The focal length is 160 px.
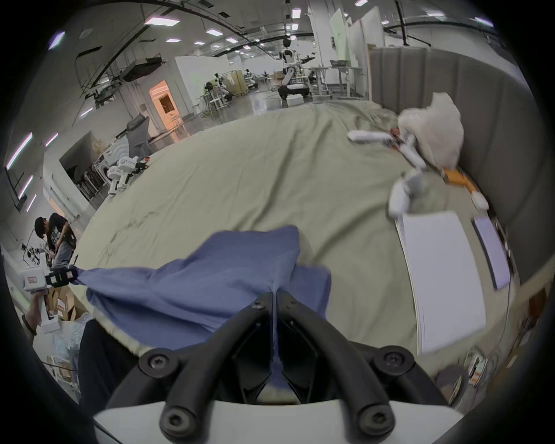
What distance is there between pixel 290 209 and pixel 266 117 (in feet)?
2.270

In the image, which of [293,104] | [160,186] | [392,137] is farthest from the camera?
[293,104]

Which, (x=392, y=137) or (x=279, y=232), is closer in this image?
(x=279, y=232)

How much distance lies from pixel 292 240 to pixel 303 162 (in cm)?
23.2

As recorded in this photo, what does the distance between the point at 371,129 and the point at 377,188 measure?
0.313 m

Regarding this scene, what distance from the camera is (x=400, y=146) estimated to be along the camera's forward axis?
349 mm

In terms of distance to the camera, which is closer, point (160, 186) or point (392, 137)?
point (392, 137)

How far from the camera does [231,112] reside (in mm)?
3644

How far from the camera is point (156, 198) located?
46.6 centimetres

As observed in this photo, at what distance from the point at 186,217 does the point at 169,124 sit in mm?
7712

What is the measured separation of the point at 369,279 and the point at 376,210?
0.127 m

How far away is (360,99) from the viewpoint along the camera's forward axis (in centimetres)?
236.9

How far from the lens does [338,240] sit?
239 millimetres

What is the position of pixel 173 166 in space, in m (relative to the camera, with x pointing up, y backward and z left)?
(0.250, -0.616, 0.466)

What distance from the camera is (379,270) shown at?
194 mm

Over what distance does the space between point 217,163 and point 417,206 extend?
55.8 centimetres

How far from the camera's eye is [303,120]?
0.596 m

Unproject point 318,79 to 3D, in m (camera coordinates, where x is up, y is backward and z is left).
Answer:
(3.284, -2.760, -0.924)

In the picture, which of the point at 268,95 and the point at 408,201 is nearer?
the point at 408,201

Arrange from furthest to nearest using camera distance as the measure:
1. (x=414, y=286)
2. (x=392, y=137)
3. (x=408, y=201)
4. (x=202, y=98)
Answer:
(x=202, y=98)
(x=392, y=137)
(x=408, y=201)
(x=414, y=286)

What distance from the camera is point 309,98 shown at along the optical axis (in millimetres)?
2840

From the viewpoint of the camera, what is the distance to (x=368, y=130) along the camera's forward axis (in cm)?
44.1

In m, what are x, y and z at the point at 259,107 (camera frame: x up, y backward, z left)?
(2.709, -3.263, 0.428)
